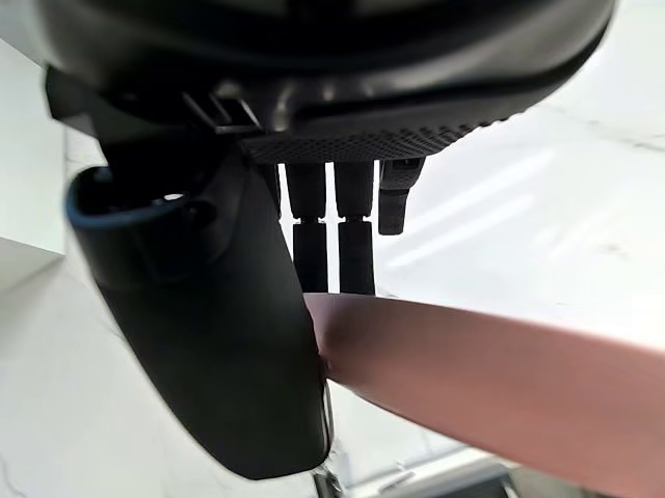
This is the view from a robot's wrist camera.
Input: camera to the point at 568,258 distance pls
Output: Around 51.7 cm
Input: Is the point at 312,417 more in the foreground than the point at 611,242?
Output: Yep
Input: Along the viewing direction, how far away is the cup at 488,374?
Output: Around 6.9 cm
Input: How much distance separates the camera from the point at 127,411?
Output: Around 69.3 cm
